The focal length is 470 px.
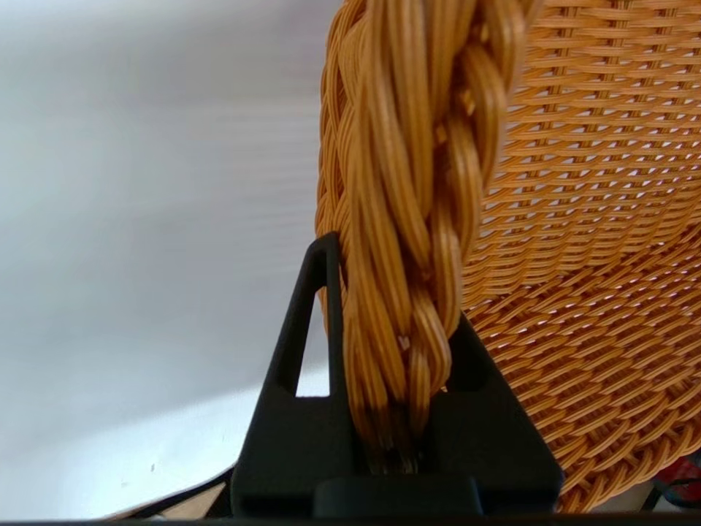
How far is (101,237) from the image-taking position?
0.639 ft

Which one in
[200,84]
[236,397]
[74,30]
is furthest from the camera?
[236,397]

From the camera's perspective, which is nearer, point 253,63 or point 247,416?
point 253,63

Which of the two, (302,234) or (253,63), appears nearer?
(253,63)

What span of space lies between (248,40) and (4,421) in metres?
0.203

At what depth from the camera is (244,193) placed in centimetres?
21.6

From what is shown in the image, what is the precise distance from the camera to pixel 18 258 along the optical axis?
0.183 m

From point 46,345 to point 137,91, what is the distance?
0.119 m

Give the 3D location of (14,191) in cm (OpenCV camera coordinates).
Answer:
(-12.7, -2.7, 17.3)

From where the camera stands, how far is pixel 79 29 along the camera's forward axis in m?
0.161

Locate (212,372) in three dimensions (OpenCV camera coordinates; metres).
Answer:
(-0.075, 0.059, 0.252)

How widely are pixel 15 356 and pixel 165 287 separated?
0.069 meters

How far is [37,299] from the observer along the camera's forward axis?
0.634 feet

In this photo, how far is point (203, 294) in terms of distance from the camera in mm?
229

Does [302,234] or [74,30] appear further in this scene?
[302,234]

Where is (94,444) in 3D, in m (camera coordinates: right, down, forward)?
(-0.133, 0.094, 0.237)

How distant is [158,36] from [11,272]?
0.362 feet

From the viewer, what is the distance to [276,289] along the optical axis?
0.812 ft

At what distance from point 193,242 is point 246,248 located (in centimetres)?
2.5

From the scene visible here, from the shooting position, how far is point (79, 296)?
20.1 centimetres

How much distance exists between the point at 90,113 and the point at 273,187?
8.0 centimetres

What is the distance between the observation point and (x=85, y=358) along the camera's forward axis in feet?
0.704

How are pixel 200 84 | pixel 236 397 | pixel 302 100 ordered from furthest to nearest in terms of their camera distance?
1. pixel 236 397
2. pixel 302 100
3. pixel 200 84
